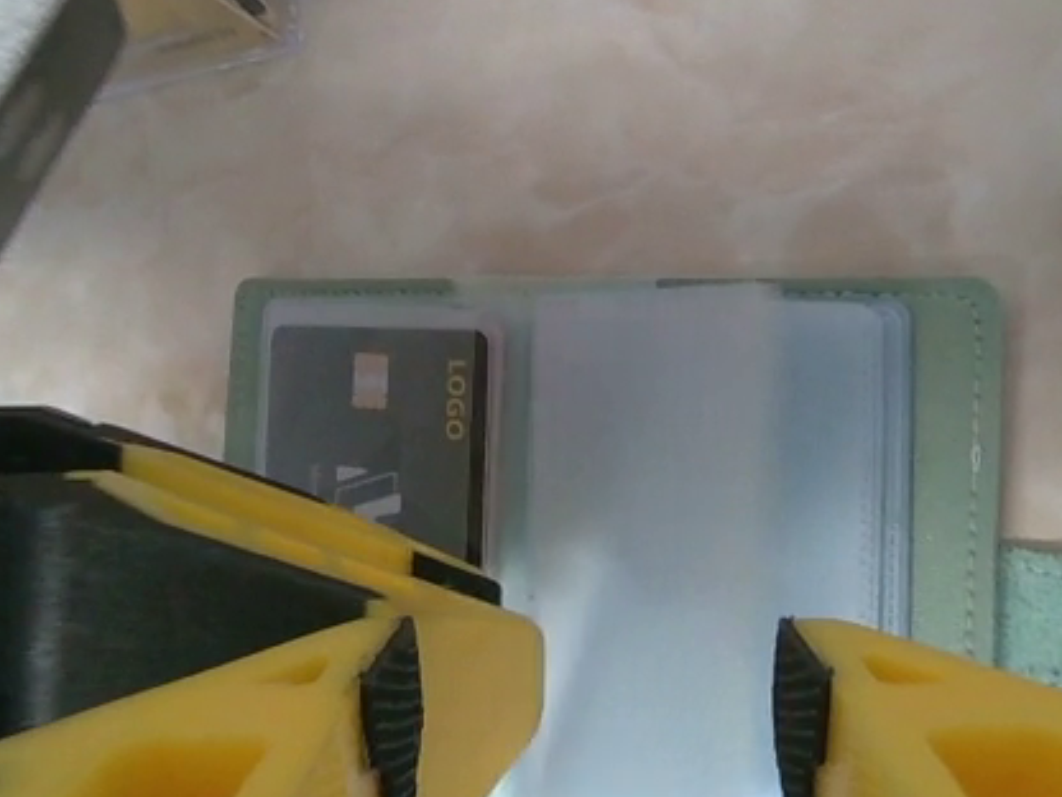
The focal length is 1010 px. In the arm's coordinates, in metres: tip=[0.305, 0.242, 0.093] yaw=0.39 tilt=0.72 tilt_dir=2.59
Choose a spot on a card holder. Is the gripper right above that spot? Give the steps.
Card holder: at (950, 432)
Where the gripper would land: (815, 555)
Error right in the picture ≈ 0.021 m
Error up in the picture ≈ 0.019 m
Picture right, in the arm's axes = (cos(yaw), sin(yaw)) = (cos(0.39), sin(0.39)) = (0.925, 0.380)
Picture up, in the arm's axes = (-sin(yaw), cos(yaw)) = (-0.380, 0.925)
Move = error right × picture right + error up × picture up = 0.021 × (0.925, 0.380) + 0.019 × (-0.380, 0.925) = (0.012, 0.026) m
Goal = tip + move = (0.305, 0.242) + (0.012, 0.026) = (0.317, 0.268) m
Distance to move = √(0.012² + 0.026²) = 0.029 m
Lined up (within 0.02 m)? 0.029 ≥ 0.02, so no
